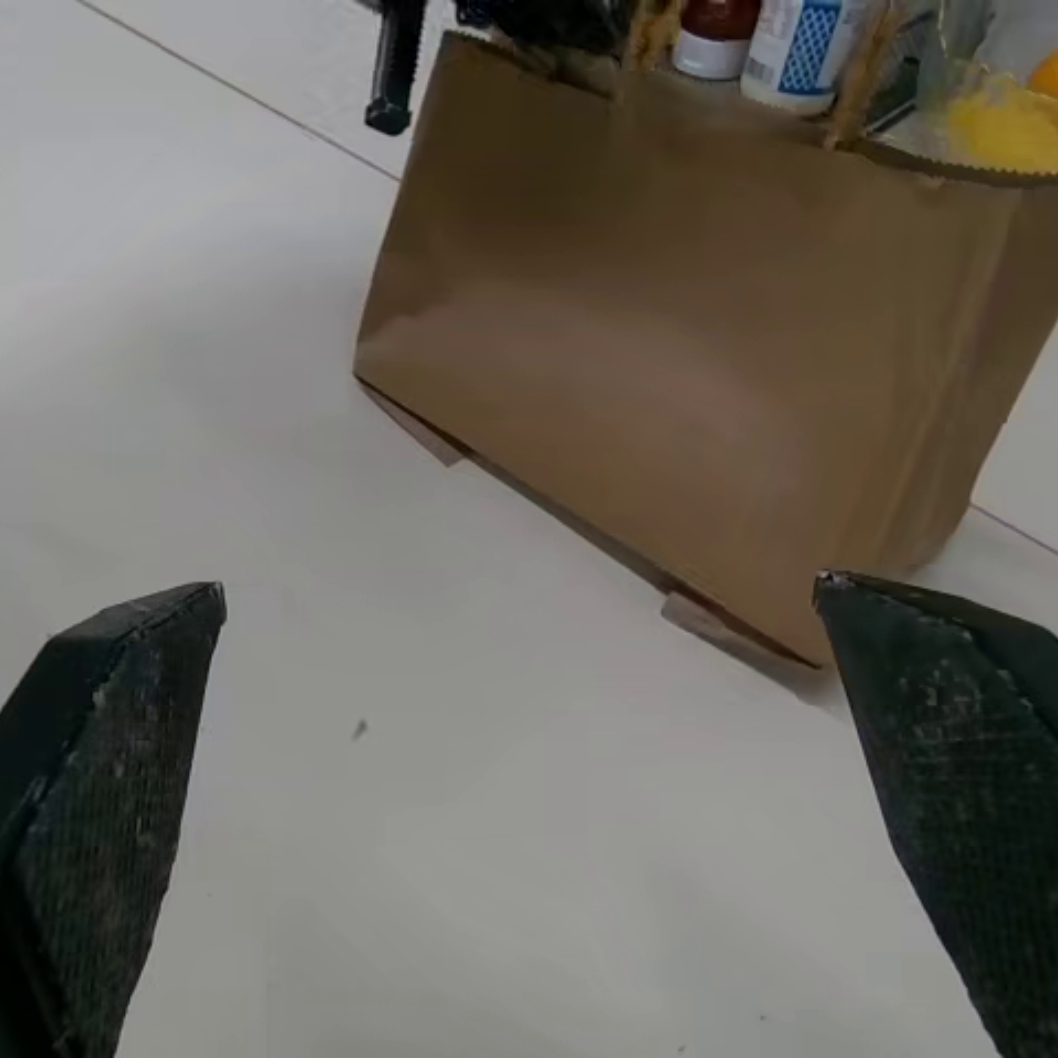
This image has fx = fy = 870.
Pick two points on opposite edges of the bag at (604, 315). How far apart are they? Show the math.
Real size ≈ 21.0 cm
Endpoints: (379, 250), (999, 431)
Size in pixels = √((999 - 379)² + (431 - 250)²) = 646 px
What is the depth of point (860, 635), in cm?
9.4
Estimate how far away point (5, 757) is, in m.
0.064
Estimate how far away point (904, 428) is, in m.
0.226
